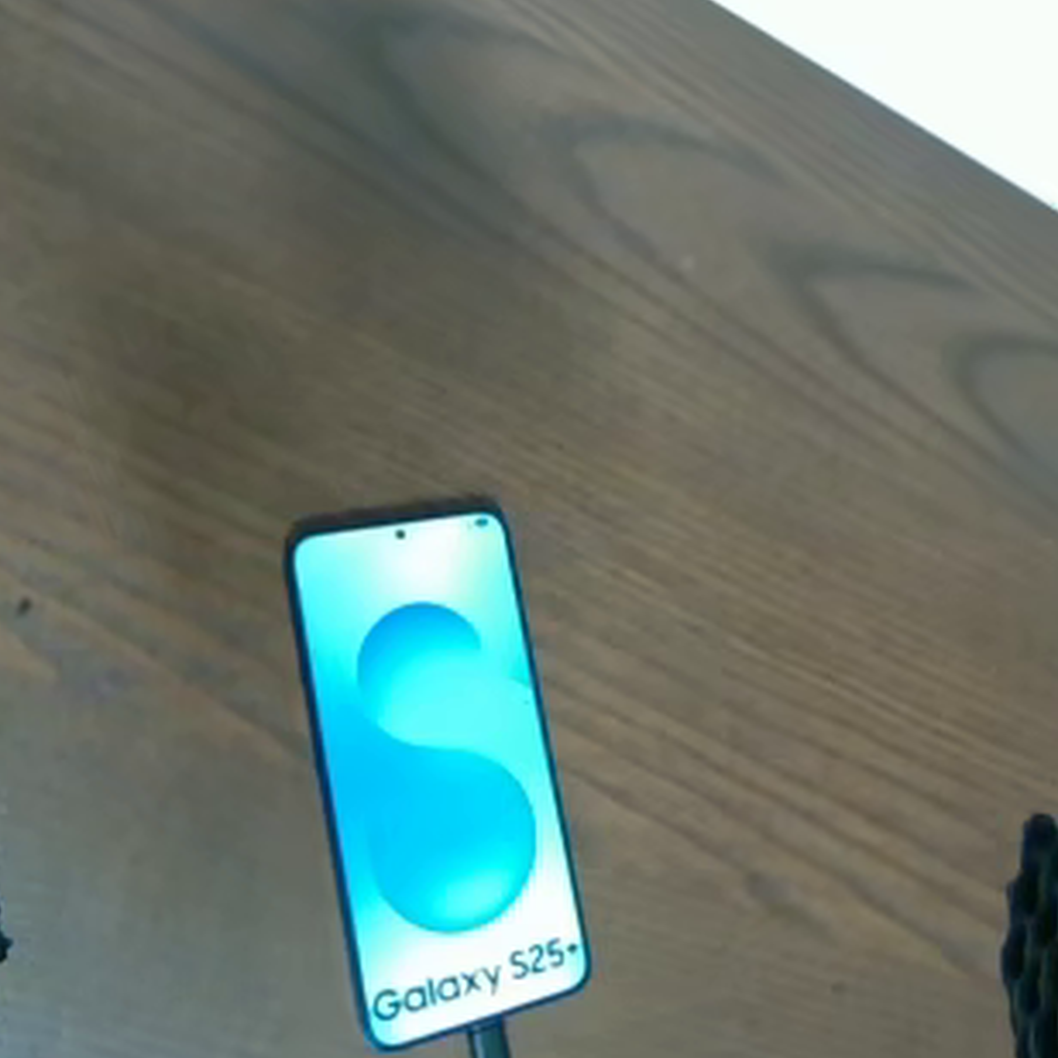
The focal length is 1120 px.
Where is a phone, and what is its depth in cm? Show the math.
Location: (413, 637)
Endpoints: (394, 511), (479, 1023)
Size in the image = √((479 − 394)² + (1023 − 511)²) = 519 px
Physical size ≈ 15.9 cm
Depth = focal length × physical size / size in the image = 1120 × 15.9 / 519 = 34.3 cm
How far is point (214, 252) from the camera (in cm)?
36.5
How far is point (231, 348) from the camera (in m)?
0.36
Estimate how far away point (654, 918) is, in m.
0.38
